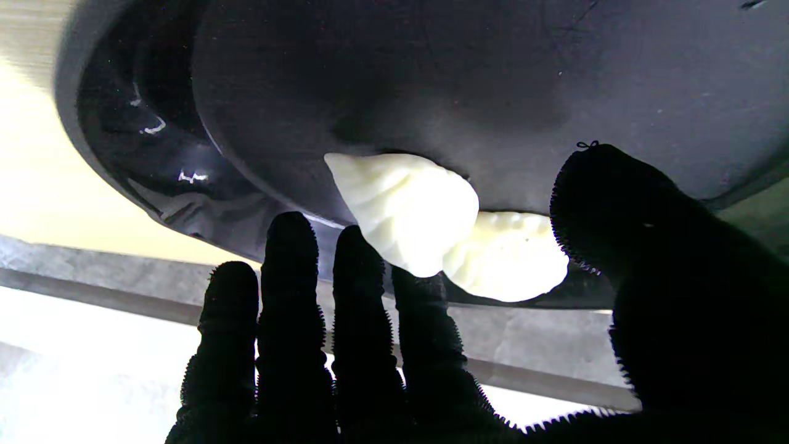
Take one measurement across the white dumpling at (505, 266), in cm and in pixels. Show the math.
Actual span ≈ 3.9 cm
Endpoints: (502, 300), (510, 212)
Apparent span = √((510 - 502)² + (300 - 212)²) = 88 px
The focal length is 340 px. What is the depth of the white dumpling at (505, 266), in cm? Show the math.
Distance = focal length · actual span / apparent span = 340 · 3.9 / 88 = 15.1 cm
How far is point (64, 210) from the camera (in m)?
0.27
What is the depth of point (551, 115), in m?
0.09
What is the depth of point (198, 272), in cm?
41.6
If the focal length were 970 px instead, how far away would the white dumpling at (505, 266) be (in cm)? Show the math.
Distance = focal length · actual span / apparent span = 970 · 3.9 / 88 = 43.0 cm
